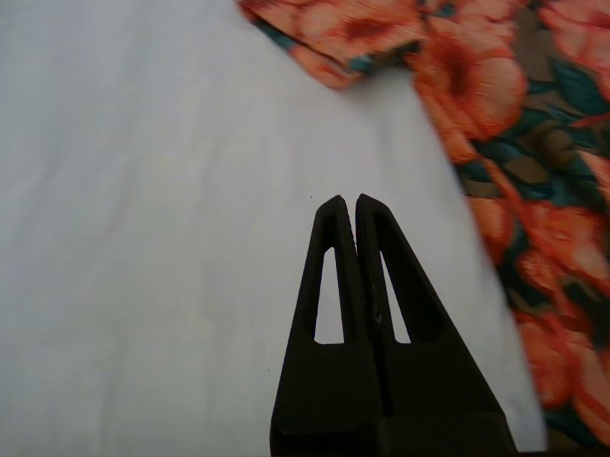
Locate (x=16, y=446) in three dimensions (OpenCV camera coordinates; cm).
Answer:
(-17.4, 13.2, 26.5)

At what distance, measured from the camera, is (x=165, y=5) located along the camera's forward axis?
408mm

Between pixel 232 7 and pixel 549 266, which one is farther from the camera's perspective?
pixel 232 7

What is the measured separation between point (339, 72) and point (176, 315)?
0.229 metres

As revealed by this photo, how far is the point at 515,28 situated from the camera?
1.153 ft

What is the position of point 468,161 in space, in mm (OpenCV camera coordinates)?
(114, -46, 304)

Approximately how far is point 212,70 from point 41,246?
191 mm

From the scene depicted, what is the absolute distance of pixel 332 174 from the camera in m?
0.323

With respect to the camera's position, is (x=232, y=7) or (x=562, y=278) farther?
(x=232, y=7)

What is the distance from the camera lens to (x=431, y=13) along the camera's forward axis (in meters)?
0.351

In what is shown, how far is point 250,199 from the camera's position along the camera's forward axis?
0.317 meters

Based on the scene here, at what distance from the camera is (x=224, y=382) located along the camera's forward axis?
27.7 cm

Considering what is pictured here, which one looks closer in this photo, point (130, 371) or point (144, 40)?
point (130, 371)

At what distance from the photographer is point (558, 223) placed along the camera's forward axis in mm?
288

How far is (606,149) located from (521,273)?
0.120m

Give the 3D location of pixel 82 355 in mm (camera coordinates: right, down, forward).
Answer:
(-142, 81, 281)

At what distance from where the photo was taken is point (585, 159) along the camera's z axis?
0.958 feet

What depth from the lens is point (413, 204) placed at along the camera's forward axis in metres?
0.308

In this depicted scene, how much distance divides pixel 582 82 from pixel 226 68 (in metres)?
0.284

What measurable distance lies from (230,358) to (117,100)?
22.9 centimetres

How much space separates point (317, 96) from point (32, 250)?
0.239 m
